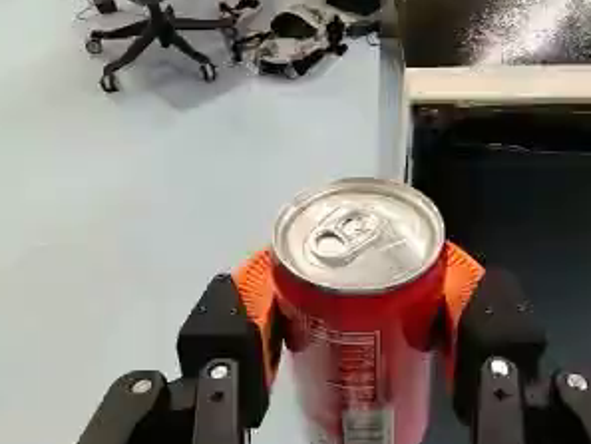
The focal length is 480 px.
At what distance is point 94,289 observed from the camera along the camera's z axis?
1.293 meters

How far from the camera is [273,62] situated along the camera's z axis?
1903mm

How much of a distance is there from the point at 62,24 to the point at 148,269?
73.45 inches

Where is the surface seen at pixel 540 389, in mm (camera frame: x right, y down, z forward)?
(65, 45, 124)

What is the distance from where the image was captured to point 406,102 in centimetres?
35.1

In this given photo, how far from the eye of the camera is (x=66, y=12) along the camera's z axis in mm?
2664

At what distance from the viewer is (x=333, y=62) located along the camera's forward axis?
2048 mm

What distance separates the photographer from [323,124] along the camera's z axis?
1.719 m

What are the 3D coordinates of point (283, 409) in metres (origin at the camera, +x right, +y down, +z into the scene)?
(-0.018, 0.378, 1.023)

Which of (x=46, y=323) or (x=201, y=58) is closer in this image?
(x=46, y=323)

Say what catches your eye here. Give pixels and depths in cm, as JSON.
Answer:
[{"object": "upright can", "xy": [359, 365], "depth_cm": 15.3}]

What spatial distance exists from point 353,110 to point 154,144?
724mm

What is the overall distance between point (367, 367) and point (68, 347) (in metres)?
1.185

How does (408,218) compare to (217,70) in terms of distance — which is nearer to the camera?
(408,218)

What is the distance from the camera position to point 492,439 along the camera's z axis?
0.108 meters

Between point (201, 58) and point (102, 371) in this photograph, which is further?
point (201, 58)

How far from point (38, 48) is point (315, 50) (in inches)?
53.20

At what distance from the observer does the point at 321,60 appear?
207.2cm
